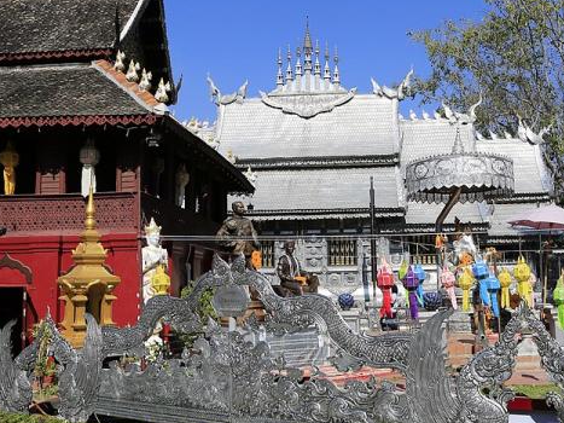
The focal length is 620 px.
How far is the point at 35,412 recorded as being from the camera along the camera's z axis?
351 inches

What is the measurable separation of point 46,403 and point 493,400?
6736 millimetres

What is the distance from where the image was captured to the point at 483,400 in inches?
177

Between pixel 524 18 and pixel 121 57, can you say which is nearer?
pixel 121 57

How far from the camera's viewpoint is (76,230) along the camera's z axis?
50.1 feet

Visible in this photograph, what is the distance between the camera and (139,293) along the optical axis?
47.7 feet

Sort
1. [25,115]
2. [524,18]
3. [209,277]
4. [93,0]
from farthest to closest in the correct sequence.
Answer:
[524,18]
[93,0]
[25,115]
[209,277]

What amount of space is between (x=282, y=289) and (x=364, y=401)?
29.6 feet

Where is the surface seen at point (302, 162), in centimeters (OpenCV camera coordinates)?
(106, -234, 3007)

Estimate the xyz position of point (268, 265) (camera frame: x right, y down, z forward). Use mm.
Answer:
(-514, 2400, 27902)

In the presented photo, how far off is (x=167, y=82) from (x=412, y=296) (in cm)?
1266

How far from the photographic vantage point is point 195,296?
6.65 meters

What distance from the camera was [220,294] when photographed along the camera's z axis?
664cm

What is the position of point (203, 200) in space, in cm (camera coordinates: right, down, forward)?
(-263, -39, 2192)

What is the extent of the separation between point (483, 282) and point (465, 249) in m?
0.94

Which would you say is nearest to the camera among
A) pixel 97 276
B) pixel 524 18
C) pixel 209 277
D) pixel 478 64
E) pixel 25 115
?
pixel 209 277

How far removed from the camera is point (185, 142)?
16.1m

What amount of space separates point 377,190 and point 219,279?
21983 millimetres

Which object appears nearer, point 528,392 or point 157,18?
point 528,392

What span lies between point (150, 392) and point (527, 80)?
89.2 ft

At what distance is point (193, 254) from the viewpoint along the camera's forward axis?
1872cm

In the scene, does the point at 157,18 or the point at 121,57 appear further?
the point at 157,18

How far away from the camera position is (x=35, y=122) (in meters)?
15.0
